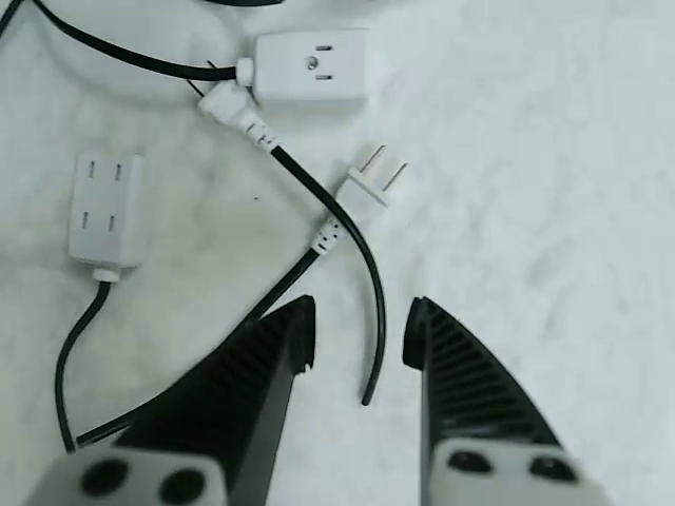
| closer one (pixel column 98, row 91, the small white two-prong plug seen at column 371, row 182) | small white two-prong plug seen at column 371, row 182 |
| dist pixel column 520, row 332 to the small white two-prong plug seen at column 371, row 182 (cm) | 8.9 |
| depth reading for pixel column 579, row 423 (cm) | 20.0 |
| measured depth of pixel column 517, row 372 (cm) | 20.4 |
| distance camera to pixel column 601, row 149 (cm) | 20.3 |
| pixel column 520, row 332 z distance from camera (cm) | 20.4 |
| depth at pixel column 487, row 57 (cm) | 20.9 |
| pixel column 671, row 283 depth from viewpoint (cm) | 19.8 |
